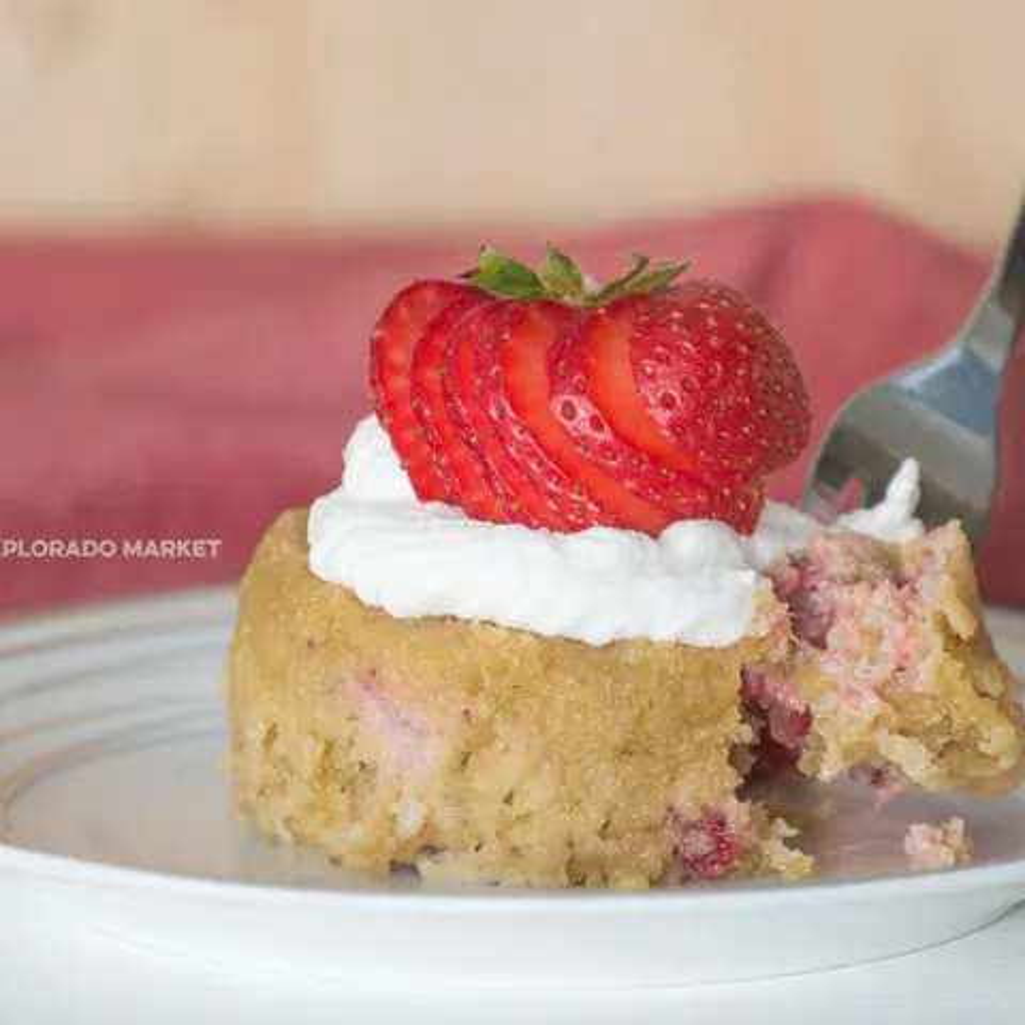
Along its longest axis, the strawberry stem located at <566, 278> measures 2.8 centimetres.
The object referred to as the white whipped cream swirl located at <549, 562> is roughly 7.6 centimetres long.
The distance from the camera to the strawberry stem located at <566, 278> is 41.2 centimetres.
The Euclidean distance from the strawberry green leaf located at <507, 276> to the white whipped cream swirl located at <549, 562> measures 4.2 centimetres.
